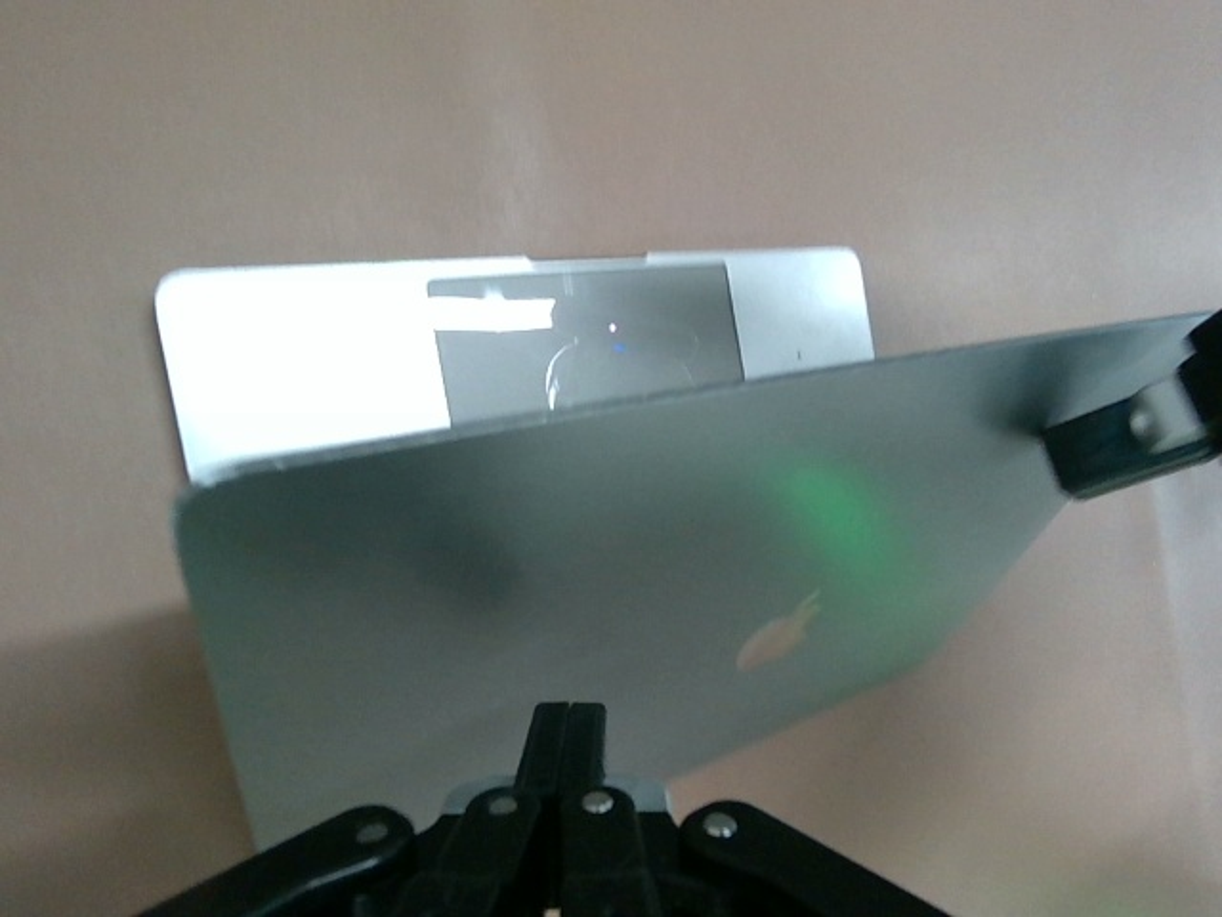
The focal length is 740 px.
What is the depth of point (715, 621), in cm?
23.3
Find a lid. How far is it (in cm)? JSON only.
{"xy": [573, 574], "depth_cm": 17.7}
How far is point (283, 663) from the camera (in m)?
0.146
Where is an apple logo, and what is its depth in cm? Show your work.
Position in the image: (781, 631)
Opposite edges: (737, 665), (818, 611)
Size in pixels = √((818 - 737)² + (665 - 611)²) = 97 px
True size ≈ 3.7 cm
Distance = focal length × true size / size in pixels = 740 × 3.7 / 97 = 28.2 cm
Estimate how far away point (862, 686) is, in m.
0.360
